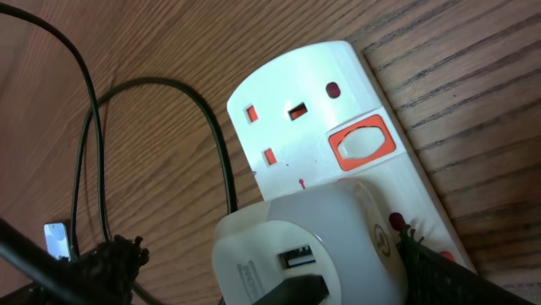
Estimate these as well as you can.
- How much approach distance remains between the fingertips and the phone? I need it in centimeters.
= 18.9
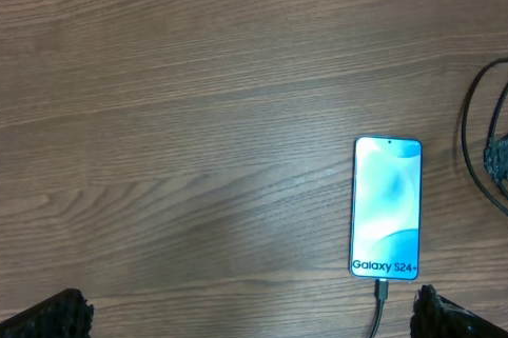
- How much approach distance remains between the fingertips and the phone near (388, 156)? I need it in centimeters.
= 29.3
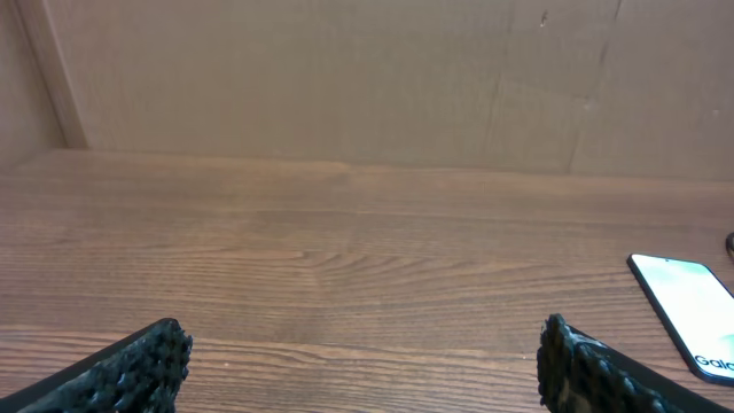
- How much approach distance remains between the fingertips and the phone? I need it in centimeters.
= 21.1
